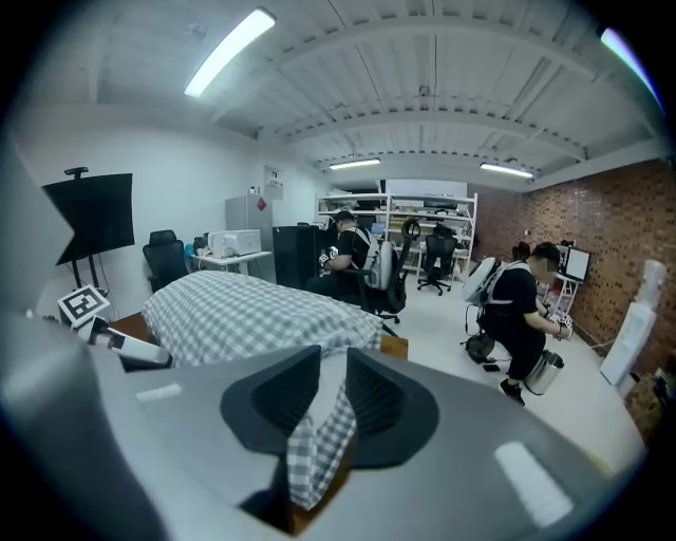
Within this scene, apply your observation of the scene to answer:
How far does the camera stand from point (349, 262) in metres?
1.28

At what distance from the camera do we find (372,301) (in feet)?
4.26

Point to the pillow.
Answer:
[244,312]

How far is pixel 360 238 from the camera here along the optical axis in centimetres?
129.8

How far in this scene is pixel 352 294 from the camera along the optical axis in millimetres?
1347

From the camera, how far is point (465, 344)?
1.20m

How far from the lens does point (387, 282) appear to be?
3.931ft

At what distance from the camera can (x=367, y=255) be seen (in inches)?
50.70
